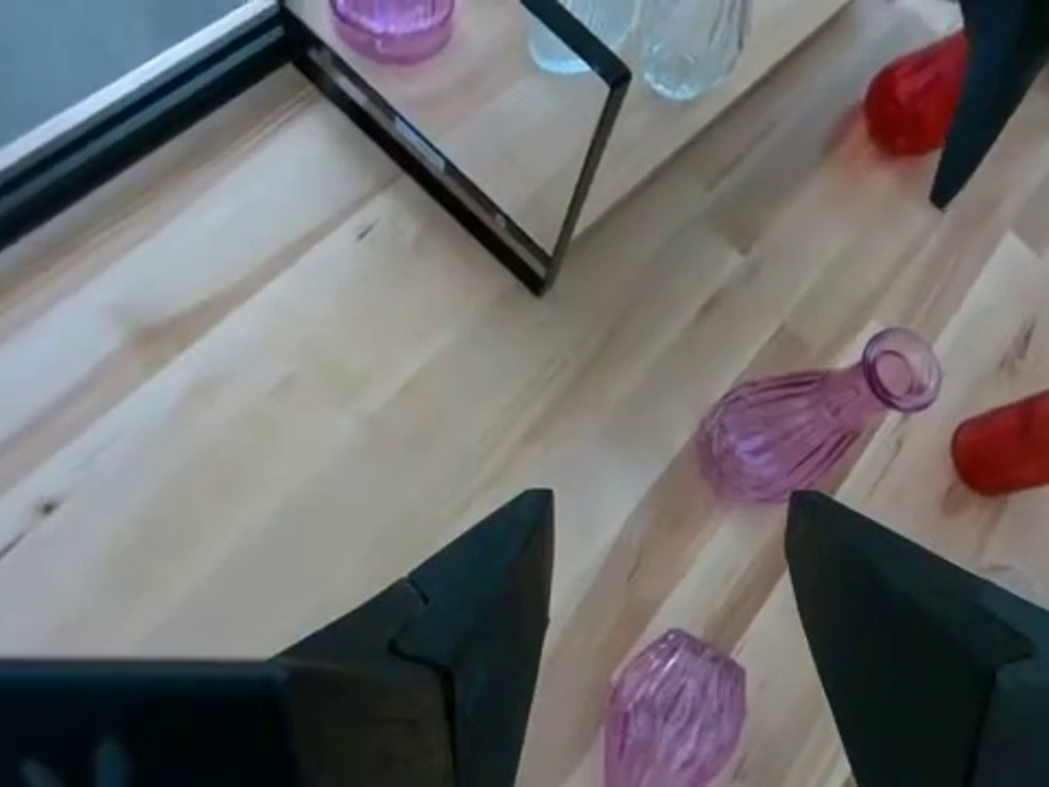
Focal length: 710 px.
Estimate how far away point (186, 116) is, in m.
0.378
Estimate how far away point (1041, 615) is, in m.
0.068
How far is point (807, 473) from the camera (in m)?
0.367
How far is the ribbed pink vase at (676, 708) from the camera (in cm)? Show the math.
Real size ~ 6.1 cm
Edges: (608, 708), (744, 708)
Size in the image = 744 - 608 = 136 px
Depth = focal length * real size / size in the image = 710 * 6.1 / 136 = 31.8 cm
